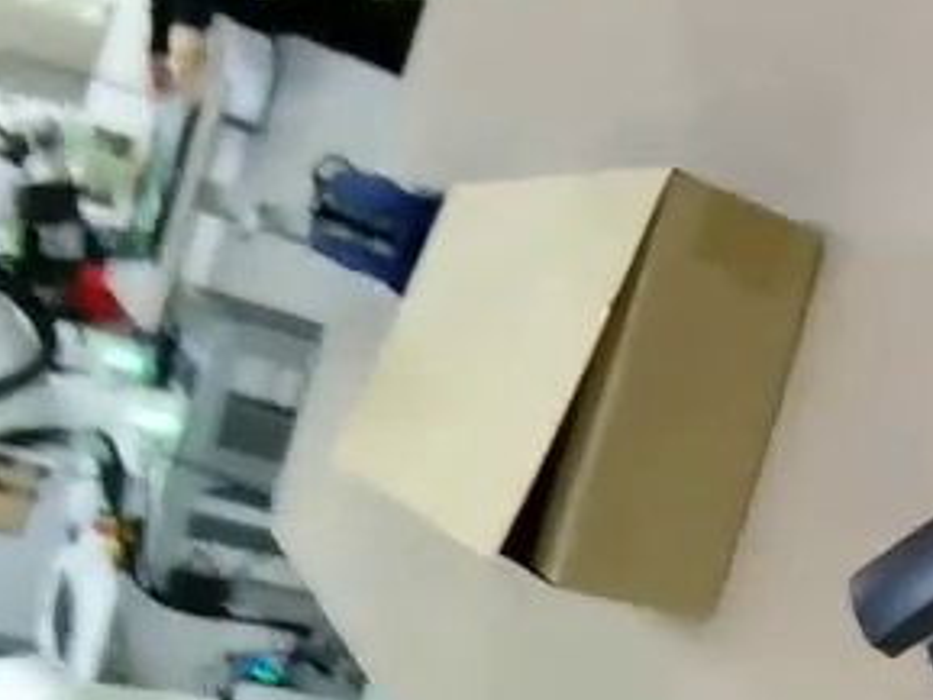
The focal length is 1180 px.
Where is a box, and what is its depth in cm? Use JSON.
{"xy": [569, 401], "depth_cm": 47.7}
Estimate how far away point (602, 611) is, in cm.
59.8
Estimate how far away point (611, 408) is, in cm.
47.0
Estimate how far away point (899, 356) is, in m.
0.43
